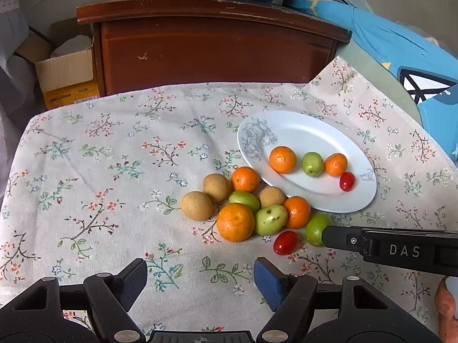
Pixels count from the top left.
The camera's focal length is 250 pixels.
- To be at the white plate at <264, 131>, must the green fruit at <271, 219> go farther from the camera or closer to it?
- farther
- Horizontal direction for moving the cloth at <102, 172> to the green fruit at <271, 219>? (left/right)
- right
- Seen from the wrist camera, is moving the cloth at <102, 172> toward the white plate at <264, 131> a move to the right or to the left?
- right
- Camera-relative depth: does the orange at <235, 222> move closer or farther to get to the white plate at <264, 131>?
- farther
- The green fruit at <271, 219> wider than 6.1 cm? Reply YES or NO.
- NO
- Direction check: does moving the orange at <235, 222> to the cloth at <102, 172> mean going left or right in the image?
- left
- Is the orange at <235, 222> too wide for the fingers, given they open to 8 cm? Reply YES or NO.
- NO
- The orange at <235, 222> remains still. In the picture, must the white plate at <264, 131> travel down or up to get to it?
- down
